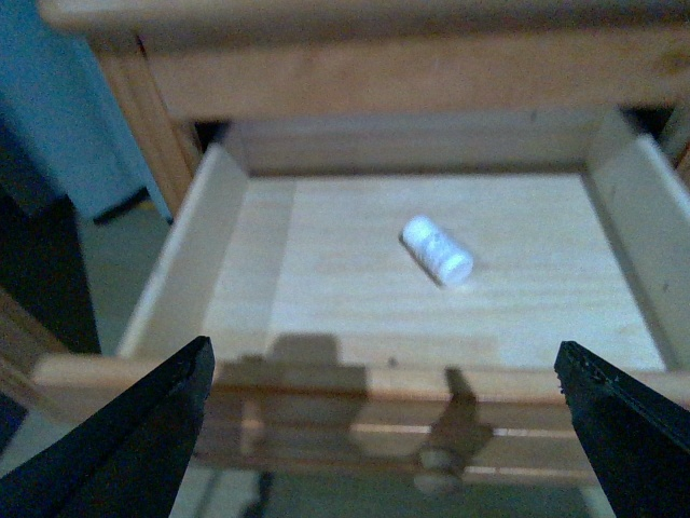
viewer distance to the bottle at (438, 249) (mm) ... 335
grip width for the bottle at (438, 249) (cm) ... 3.4
